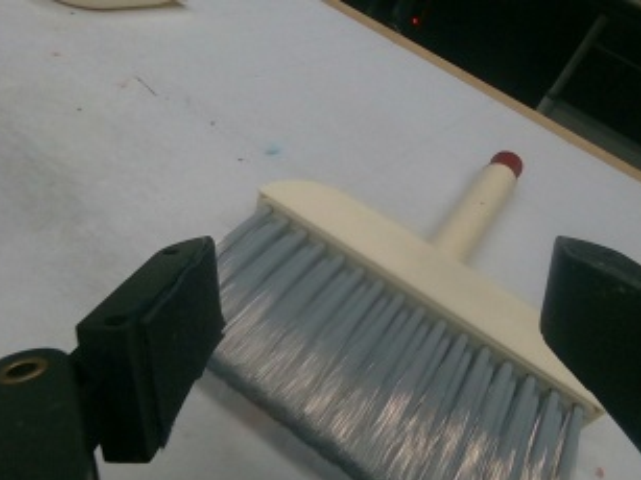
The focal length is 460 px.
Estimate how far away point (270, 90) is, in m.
0.31
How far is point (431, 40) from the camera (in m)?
1.84
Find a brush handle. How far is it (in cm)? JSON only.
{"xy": [456, 241], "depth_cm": 22.8}
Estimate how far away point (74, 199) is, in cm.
18.8
